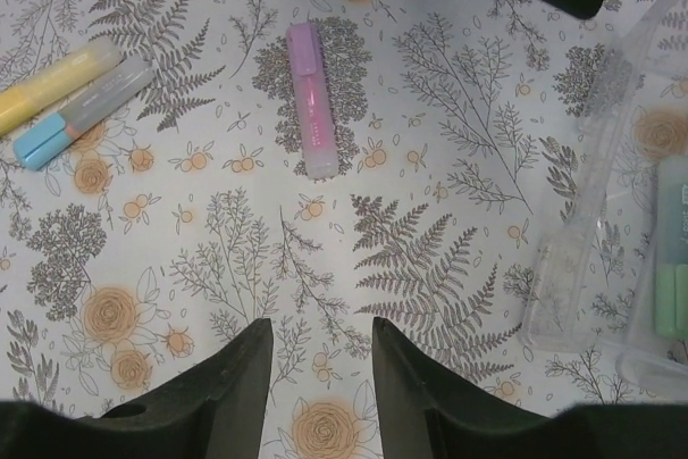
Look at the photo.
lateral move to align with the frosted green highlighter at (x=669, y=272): right 0.217 meters
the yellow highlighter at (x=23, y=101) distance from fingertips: 0.319 meters
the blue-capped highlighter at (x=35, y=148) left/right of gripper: left
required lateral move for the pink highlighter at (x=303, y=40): left
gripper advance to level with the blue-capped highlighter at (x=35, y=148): 0.192 meters
